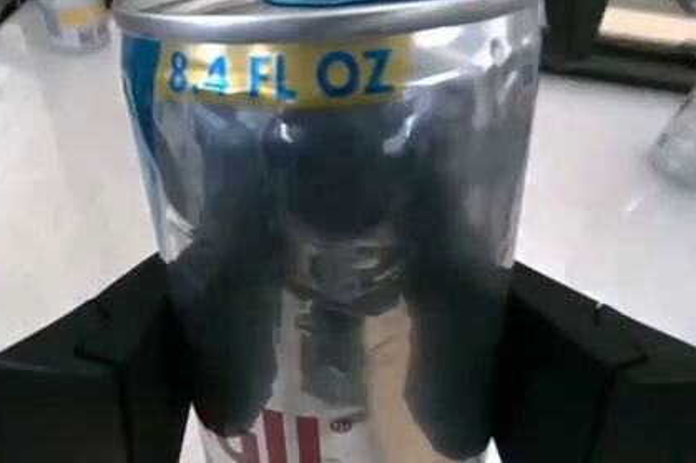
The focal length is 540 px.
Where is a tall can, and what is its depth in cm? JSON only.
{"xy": [333, 73], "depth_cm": 5.8}
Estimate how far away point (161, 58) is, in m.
0.06
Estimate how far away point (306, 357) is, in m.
0.07
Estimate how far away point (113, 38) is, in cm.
53.1
